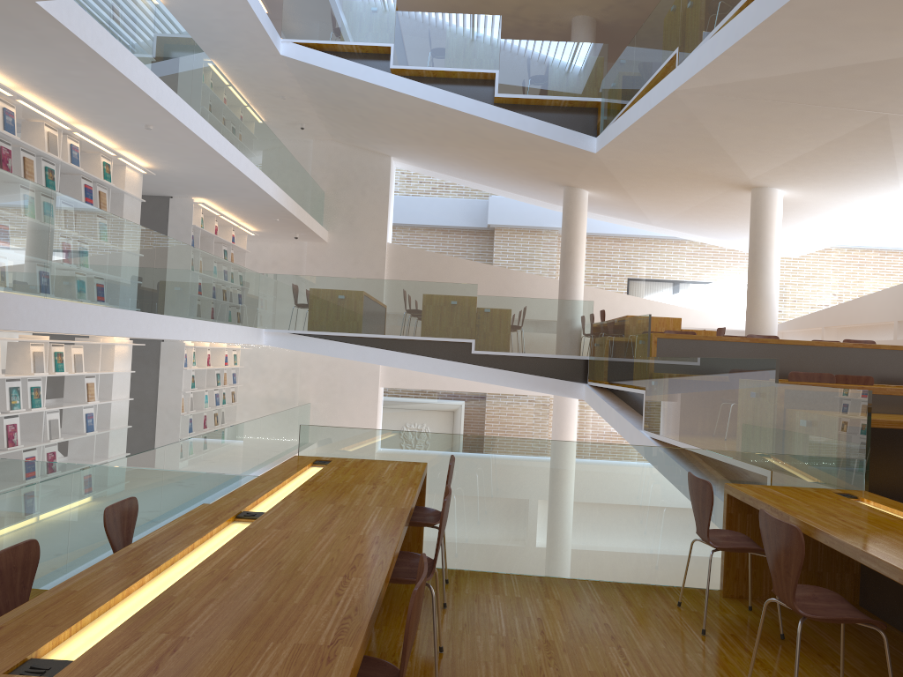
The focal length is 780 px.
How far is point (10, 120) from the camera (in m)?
6.674
